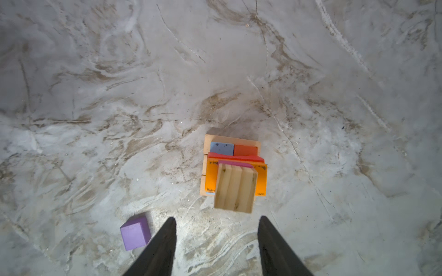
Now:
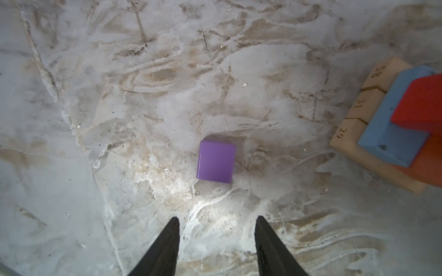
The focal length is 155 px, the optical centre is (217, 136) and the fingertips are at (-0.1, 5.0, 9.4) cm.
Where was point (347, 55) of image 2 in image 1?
[188, 137]
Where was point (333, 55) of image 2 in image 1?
[180, 141]
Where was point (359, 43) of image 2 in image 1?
[192, 128]
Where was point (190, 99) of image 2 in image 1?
[109, 202]
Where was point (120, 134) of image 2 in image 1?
[75, 242]
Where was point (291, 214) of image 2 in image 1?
[198, 241]
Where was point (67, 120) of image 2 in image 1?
[38, 249]
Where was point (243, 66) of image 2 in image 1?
[132, 169]
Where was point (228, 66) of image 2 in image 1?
[124, 173]
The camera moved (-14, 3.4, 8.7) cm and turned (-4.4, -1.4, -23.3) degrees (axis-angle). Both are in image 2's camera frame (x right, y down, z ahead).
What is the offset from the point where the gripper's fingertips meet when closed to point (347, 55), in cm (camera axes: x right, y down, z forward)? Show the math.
Same point in image 1: (188, 137)
Lens distortion: small
Without the rotation = (188, 137) rotated by (4.4, 1.4, 23.3) degrees = (196, 115)
Shift in x = 196 - 347 = -151 px
Pixels from centre = 196 - 217 = -21 px
Depth = (focal length * move right - pixels from centre * move ahead) / shift = (155 * (-14) - (-21) * 8.7) / (-151) = (-2170 - (-182.7)) / (-151) = -1987.3 / (-151) = 13.2 cm
Right of the camera: about 11.1 cm
Down from the camera: about -6.5 cm
From the fingertips = (right, down, depth) - fingertips = (11.1, -6.5, 13.2) - (-0.1, 5.0, 9.4) = (11.2, -11.5, 3.8) cm
Between the fingers? no
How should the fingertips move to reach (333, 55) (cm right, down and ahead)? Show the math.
Same point in image 1: (180, 141)
Lens distortion: small
Without the rotation = (180, 141) rotated by (4.4, 1.4, 23.3) degrees = (187, 115)
Shift in x = 187 - 333 = -146 px
Pixels from centre = 187 - 217 = -30 px
Depth = (focal length * move right - pixels from centre * move ahead) / shift = (155 * (-14) - (-30) * 8.7) / (-146) = (-2170 - (-261)) / (-146) = -1909 / (-146) = 13.1 cm
Right of the camera: about 9.8 cm
Down from the camera: about -6.5 cm
From the fingertips = (right, down, depth) - fingertips = (9.8, -6.5, 13.1) - (-0.1, 5.0, 9.4) = (9.9, -11.5, 3.7) cm
Between the fingers? no
